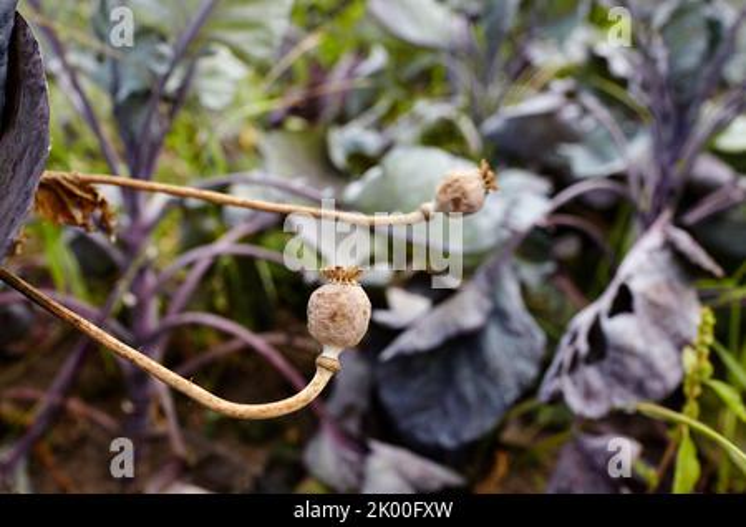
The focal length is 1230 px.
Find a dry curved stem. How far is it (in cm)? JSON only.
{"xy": [244, 204], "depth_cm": 49.6}
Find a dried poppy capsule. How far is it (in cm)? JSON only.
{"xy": [339, 309], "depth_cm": 44.6}
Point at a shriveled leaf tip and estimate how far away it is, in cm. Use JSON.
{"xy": [73, 203], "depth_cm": 55.5}
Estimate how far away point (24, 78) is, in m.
0.449
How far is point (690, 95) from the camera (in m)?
0.819
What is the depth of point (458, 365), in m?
0.750
